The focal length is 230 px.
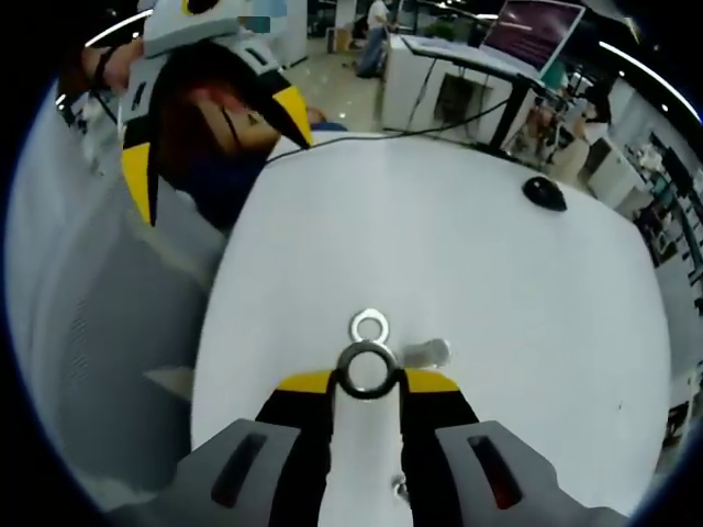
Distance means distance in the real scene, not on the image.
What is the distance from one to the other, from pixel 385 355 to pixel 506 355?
0.498ft

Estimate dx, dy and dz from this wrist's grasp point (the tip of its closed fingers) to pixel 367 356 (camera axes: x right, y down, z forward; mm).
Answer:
(3, 14, 65)

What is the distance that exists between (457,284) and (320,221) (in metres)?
0.164

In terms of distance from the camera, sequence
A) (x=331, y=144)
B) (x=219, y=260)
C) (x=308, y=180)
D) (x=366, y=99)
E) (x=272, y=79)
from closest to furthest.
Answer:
(x=272, y=79)
(x=219, y=260)
(x=308, y=180)
(x=331, y=144)
(x=366, y=99)

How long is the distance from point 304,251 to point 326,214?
0.178ft

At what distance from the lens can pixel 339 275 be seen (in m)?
0.226

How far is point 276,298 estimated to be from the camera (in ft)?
0.696

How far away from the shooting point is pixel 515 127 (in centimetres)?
129.5

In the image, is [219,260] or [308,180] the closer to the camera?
[219,260]

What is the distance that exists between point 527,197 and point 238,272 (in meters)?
0.436

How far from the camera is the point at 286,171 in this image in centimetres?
29.8

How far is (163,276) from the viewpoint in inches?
7.14

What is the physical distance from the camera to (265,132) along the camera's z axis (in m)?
0.450

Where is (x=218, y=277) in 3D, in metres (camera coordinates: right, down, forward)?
(-0.152, 0.009, 0.219)

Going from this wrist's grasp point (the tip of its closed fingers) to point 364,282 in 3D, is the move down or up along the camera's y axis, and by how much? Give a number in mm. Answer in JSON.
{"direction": "up", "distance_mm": 48}

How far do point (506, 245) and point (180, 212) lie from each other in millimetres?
381

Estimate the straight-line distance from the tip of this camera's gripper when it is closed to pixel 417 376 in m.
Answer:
0.038

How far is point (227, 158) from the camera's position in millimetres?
461

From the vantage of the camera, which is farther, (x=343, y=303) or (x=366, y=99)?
(x=366, y=99)

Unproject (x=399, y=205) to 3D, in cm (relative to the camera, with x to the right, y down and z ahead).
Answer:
(4.9, -7.6, 27.2)

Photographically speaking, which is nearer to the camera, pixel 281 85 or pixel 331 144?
pixel 281 85

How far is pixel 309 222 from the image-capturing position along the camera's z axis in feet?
0.837

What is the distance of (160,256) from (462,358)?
317mm

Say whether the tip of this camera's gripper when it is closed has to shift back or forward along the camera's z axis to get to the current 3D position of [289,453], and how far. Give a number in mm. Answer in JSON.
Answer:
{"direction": "back", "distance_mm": 81}

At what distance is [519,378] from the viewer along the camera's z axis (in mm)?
178

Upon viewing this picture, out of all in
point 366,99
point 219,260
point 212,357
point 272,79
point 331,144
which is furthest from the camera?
point 366,99

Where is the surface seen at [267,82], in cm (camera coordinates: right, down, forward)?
(-6.3, -12.8, 11.4)
